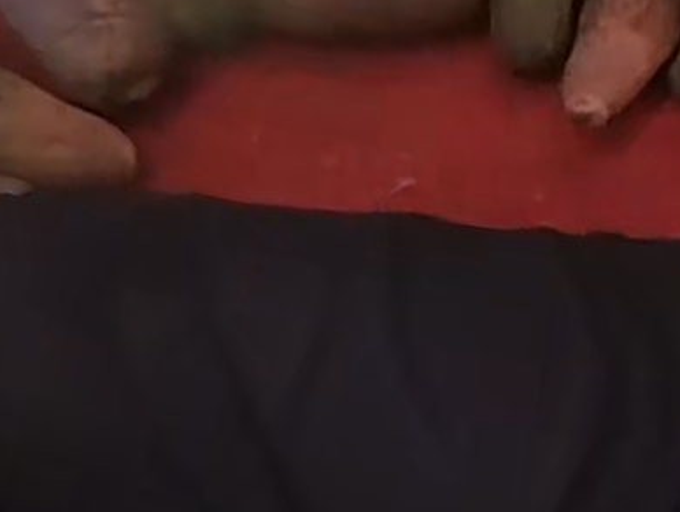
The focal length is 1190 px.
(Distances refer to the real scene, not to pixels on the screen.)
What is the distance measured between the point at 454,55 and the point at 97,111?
0.247 meters

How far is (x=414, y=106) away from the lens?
80.1cm

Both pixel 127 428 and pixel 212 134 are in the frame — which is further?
pixel 212 134

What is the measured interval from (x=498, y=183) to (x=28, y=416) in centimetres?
48.0

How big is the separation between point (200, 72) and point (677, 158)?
32.3cm

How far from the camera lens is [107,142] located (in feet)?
2.485

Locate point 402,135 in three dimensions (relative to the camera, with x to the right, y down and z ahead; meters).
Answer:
(0.041, -0.081, 0.802)

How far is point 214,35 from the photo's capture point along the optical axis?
77.6cm

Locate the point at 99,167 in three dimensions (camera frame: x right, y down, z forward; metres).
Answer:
(-0.153, -0.056, 0.742)

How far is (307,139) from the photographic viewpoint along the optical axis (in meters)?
0.802

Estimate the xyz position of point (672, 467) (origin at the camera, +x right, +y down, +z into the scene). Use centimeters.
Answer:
(10.5, 6.7, 39.4)

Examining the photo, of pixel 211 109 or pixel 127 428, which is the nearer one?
pixel 127 428

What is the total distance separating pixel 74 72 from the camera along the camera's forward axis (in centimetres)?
74.9

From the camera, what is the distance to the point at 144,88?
781 mm

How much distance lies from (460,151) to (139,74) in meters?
0.221

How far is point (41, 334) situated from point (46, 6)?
419 millimetres

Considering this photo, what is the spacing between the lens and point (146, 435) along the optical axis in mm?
390

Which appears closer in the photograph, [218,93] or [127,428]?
[127,428]

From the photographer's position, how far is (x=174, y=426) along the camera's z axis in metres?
0.389

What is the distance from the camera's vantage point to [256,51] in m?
0.785

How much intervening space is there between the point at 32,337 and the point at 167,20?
0.411m
